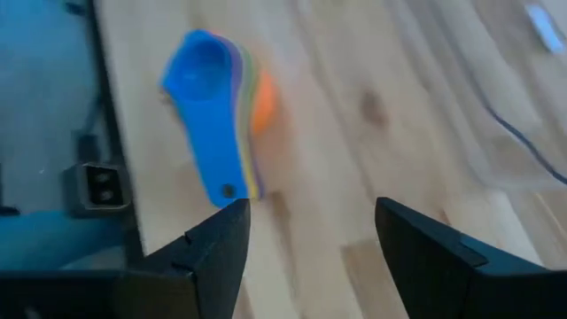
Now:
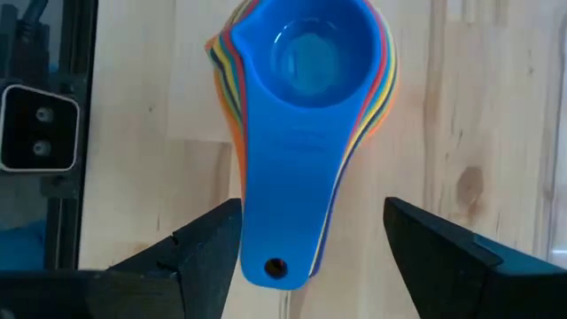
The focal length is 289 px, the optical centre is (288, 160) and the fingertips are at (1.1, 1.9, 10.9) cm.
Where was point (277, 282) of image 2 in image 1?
[232, 199]
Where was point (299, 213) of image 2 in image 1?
[224, 152]
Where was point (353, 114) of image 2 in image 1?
[229, 90]
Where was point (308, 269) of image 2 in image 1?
[246, 184]
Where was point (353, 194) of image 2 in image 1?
[291, 139]
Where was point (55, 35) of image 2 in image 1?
[102, 140]
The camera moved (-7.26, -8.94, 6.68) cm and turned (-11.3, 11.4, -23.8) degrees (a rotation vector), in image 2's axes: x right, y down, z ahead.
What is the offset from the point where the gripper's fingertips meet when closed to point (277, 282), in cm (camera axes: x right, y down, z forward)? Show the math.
In image 1: (232, 199)
Lens distortion: small
Corrected for the turn = (232, 199) rotated by (11.3, -11.4, 23.8) degrees = (171, 104)
Parallax in y = 104 - 282 = -178 px
Pixels from centre = 104 - 160 = -56 px
Depth = (focal length * move down - pixels from centre * move ahead) / parallax = (289 * (-8.94) - (-56) * 6.68) / (-178) = (-2583.66 - (-374.08)) / (-178) = -2209.58 / (-178) = 12.4 cm
Right of the camera = (x - centre x) * depth / focal length = (277 - 288) * 12.4 / 289 = -0.5 cm
Down from the camera = (y - centre y) * depth / focal length = (282 - 160) * 12.4 / 289 = 5.2 cm
From the fingertips = (right, down, depth) - fingertips = (-0.5, 5.2, 12.4) - (1.1, 1.9, 10.9) = (-1.6, 3.3, 1.5) cm
Would closing now pinch that exact spot? no
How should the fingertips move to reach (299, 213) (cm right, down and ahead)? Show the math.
In image 1: (224, 152)
Lens distortion: small
Corrected for the turn = (224, 152) rotated by (11.3, -11.4, 23.8) degrees = (180, 52)
Parallax in y = 52 - 213 = -161 px
Pixels from centre = 52 - 160 = -108 px
Depth = (focal length * move down - pixels from centre * move ahead) / parallax = (289 * (-8.94) - (-108) * 6.68) / (-161) = (-2583.66 - (-721.44)) / (-161) = -1862.22 / (-161) = 11.6 cm
Right of the camera = (x - centre x) * depth / focal length = (299 - 288) * 11.6 / 289 = 0.4 cm
Down from the camera = (y - centre y) * depth / focal length = (213 - 160) * 11.6 / 289 = 2.1 cm
From the fingertips = (right, down, depth) - fingertips = (0.4, 2.1, 11.6) - (1.1, 1.9, 10.9) = (-0.7, 0.2, 0.7) cm
Would closing now pinch that exact spot? maybe
